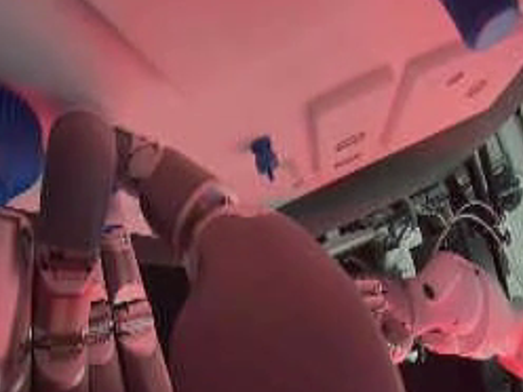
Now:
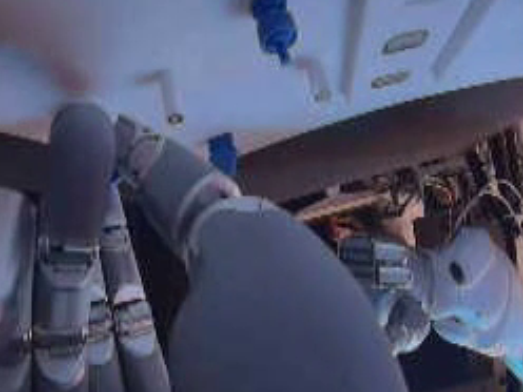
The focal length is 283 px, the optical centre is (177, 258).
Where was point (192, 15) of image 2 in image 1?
[217, 157]
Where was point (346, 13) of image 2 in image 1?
[308, 136]
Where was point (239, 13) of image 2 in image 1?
[241, 151]
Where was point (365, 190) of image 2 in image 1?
[364, 229]
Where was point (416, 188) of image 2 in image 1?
[410, 219]
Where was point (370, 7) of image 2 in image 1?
[321, 134]
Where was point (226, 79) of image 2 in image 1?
[235, 182]
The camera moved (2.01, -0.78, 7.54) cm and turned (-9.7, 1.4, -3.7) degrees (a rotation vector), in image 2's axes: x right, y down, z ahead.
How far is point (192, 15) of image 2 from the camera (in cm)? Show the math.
In image 1: (217, 157)
Lens distortion: too large to triangulate
Estimated depth ≈ 8.7 cm
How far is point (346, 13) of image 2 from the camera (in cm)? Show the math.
In image 1: (308, 136)
Lens distortion: too large to triangulate
Estimated depth ≈ 8.9 cm
